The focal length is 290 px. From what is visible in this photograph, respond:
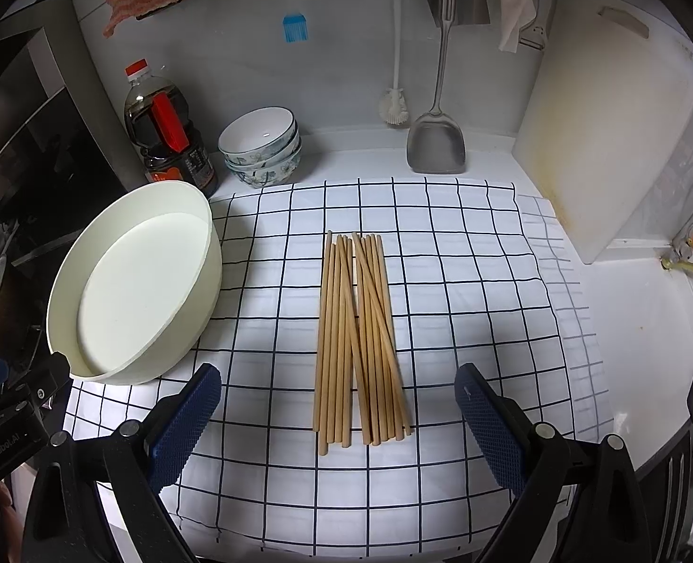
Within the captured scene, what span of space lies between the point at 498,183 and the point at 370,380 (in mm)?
330

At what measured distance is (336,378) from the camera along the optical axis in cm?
26.9

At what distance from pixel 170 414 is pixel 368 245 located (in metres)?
0.303

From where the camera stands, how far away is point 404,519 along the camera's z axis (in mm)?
190

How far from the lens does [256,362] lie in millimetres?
281

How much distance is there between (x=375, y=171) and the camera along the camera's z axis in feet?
1.434

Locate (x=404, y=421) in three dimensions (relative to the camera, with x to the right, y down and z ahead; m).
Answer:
(0.055, 0.128, 0.243)

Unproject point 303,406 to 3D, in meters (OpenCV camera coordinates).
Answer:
(-0.040, 0.119, 0.257)

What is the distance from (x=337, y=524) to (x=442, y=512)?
0.095 m

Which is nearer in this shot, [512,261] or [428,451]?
[428,451]

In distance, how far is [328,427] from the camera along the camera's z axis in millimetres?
243

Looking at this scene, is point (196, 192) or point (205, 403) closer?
point (205, 403)

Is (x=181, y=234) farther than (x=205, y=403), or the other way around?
(x=181, y=234)

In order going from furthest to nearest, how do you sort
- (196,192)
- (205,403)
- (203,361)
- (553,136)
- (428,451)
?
(553,136) > (196,192) > (203,361) > (428,451) > (205,403)

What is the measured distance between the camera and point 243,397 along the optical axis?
0.261 metres

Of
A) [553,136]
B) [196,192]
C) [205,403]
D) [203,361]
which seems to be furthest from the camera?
[553,136]

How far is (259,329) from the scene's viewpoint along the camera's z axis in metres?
0.300

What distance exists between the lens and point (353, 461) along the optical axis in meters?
0.227

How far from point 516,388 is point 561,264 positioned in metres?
0.203

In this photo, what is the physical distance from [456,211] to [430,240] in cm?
6.5

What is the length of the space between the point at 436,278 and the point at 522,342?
0.125m

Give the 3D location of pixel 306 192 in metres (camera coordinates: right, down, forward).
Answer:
(-0.054, -0.124, 0.388)

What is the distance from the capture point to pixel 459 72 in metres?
0.349
